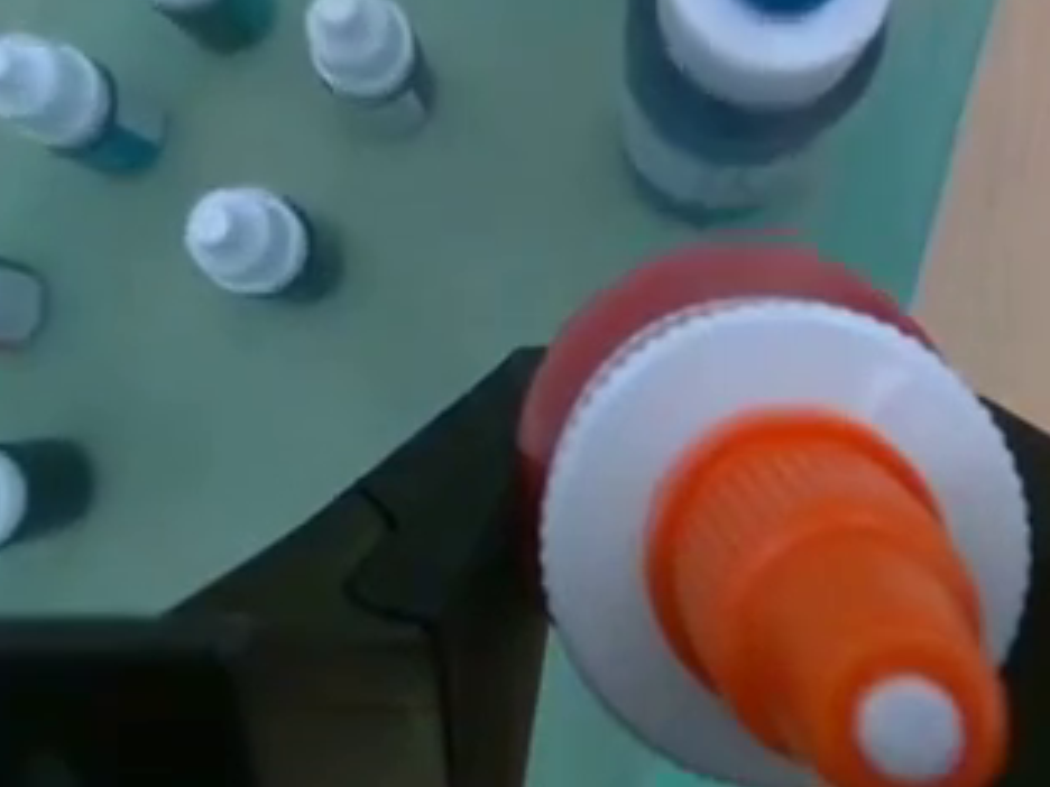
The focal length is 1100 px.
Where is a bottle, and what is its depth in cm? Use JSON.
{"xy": [45, 85], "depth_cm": 18.1}
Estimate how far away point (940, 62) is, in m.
0.23
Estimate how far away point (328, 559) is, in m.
0.07
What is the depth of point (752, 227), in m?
0.22
